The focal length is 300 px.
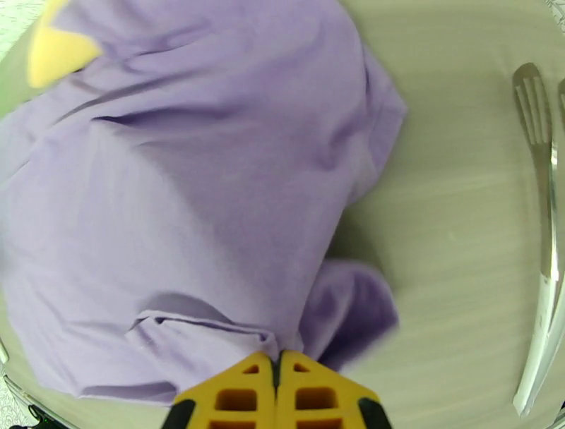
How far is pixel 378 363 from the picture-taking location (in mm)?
186

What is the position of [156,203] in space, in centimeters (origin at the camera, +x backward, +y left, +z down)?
(-20.5, 9.1, -1.1)

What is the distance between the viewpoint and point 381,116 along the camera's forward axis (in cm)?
17.1

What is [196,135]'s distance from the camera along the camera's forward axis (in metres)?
0.199

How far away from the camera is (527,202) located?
0.151m

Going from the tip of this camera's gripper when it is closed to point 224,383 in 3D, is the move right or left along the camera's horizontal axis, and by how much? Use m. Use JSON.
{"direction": "left", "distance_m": 0.017}

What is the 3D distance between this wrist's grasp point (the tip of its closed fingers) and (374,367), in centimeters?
13.1

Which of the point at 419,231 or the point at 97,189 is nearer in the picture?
the point at 419,231

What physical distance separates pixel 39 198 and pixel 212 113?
0.245 metres

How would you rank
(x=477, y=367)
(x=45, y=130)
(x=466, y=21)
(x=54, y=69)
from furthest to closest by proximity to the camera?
(x=45, y=130) > (x=54, y=69) > (x=477, y=367) > (x=466, y=21)

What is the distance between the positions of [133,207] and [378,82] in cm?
20.1

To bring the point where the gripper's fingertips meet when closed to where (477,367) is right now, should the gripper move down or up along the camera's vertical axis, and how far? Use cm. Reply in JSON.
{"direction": "down", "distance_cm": 6.8}

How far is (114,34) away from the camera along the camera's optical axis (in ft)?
0.602

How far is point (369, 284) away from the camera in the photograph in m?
0.177

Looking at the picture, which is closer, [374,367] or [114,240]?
[374,367]

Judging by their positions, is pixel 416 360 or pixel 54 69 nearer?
pixel 416 360

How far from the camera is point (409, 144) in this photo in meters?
0.169

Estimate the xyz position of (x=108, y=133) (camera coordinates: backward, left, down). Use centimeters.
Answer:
(-21.4, 14.8, -7.2)

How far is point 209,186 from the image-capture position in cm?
19.4

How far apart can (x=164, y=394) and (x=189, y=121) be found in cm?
24.7

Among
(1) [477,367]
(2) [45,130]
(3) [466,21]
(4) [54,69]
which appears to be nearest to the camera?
(3) [466,21]

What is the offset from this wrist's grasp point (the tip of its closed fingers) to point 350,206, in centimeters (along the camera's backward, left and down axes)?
(-9.1, -4.1, -5.6)

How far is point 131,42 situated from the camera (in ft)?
0.631

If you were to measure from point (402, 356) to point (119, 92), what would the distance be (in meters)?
0.308

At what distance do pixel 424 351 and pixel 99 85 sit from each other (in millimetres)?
349

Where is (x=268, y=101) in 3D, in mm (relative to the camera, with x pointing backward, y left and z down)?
(-186, 9, -77)

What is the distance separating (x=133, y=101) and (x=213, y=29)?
0.087 meters
